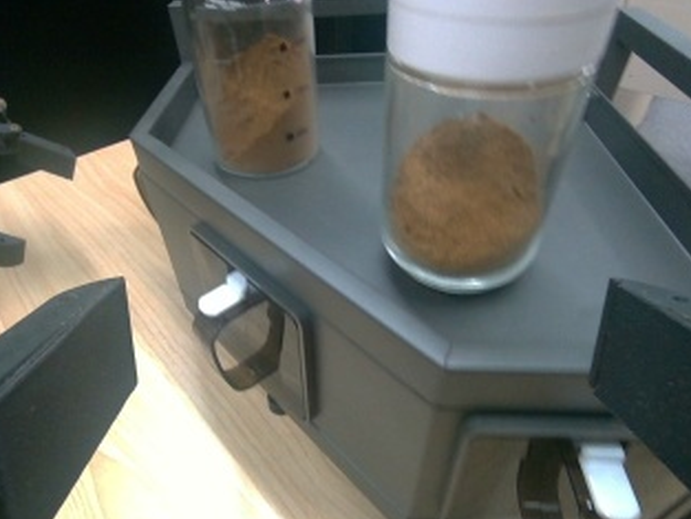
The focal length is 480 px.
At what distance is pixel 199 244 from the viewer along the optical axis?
0.240m

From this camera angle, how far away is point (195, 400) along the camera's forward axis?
0.276 m

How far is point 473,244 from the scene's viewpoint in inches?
6.57

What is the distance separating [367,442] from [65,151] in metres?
0.331

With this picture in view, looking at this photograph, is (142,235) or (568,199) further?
(142,235)

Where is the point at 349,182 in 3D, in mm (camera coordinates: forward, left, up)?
(250, -2, 40)

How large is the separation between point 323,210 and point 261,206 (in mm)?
31

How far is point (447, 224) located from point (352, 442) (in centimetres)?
10.6

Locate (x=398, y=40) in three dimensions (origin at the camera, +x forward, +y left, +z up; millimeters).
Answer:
(138, -15, 63)

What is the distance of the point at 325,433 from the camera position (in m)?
0.226

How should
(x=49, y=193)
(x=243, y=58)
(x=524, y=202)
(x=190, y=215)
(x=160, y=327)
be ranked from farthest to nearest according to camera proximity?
(x=49, y=193) > (x=160, y=327) > (x=190, y=215) > (x=243, y=58) > (x=524, y=202)

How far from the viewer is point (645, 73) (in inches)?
53.31

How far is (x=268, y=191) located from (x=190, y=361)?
0.412 ft

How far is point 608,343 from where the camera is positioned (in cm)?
9.2

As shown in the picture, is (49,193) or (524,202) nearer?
(524,202)

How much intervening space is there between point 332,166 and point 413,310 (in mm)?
110

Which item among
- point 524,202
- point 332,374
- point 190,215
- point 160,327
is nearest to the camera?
point 524,202

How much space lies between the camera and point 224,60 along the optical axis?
217 millimetres

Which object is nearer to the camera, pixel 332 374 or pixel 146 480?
pixel 332 374

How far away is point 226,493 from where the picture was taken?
235 mm

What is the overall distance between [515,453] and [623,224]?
12.5 centimetres

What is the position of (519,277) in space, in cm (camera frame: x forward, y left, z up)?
(19.6, -6.9, -0.7)

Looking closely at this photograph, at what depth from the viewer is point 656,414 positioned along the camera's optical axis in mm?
82
